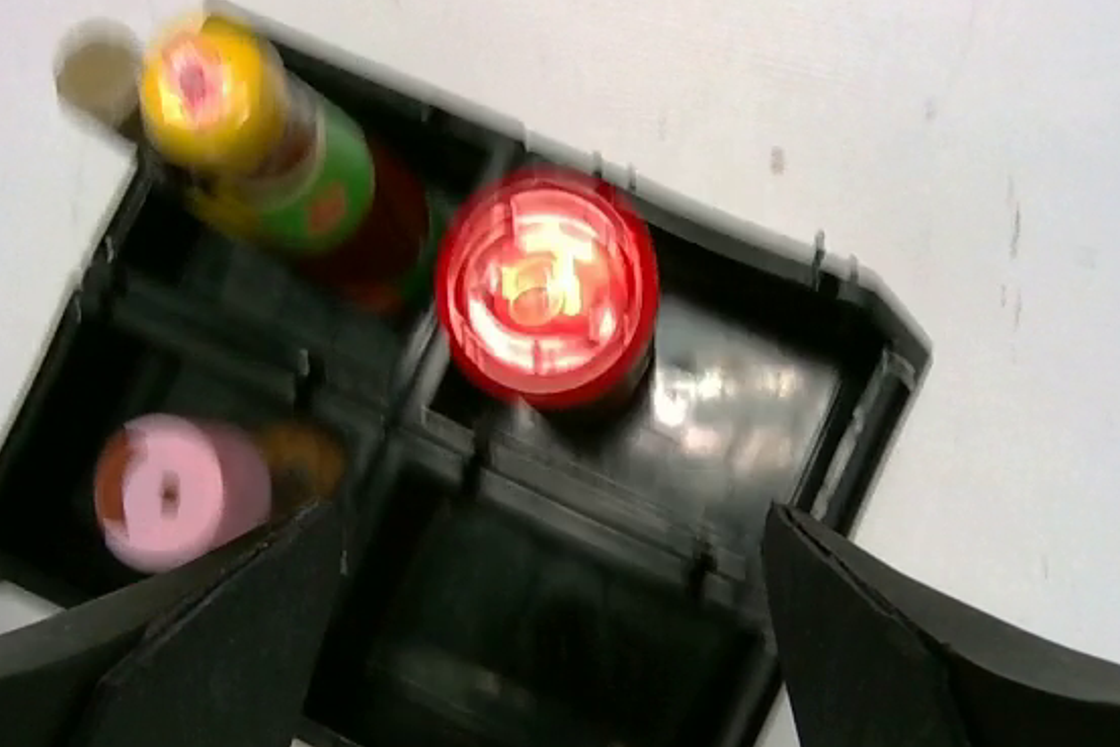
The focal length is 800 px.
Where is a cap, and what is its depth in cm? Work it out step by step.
Pixel: (211, 77)
Edge pixels: (202, 169), (226, 23)
Span in the image = sqrt((226 - 202)^2 + (169 - 23)^2) = 148 px
Actual span ≈ 3.5 cm
Distance = focal length * actual span / span in the image = 800 * 3.5 / 148 = 18.9 cm
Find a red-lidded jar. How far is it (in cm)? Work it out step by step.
Pixel: (549, 278)
Edge pixels: (547, 169), (547, 409)
Span in the image = 409 - 169 = 240 px
Actual span ≈ 7.0 cm
Distance = focal length * actual span / span in the image = 800 * 7.0 / 240 = 23.3 cm
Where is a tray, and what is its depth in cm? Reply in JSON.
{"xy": [549, 662], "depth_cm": 35.9}
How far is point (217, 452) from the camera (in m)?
0.268
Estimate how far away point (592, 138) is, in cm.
37.4
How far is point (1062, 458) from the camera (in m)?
0.347
